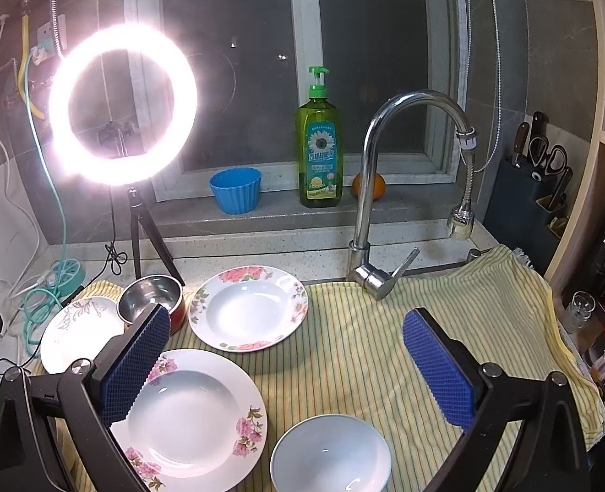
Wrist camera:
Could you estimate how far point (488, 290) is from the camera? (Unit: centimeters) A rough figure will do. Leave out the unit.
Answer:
42
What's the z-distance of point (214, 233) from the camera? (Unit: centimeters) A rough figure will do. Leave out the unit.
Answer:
58
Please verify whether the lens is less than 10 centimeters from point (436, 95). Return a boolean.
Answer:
false
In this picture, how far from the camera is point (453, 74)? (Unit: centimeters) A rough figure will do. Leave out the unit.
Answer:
54
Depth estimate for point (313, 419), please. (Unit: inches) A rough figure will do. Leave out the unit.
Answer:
9
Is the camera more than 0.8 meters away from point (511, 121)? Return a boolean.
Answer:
false
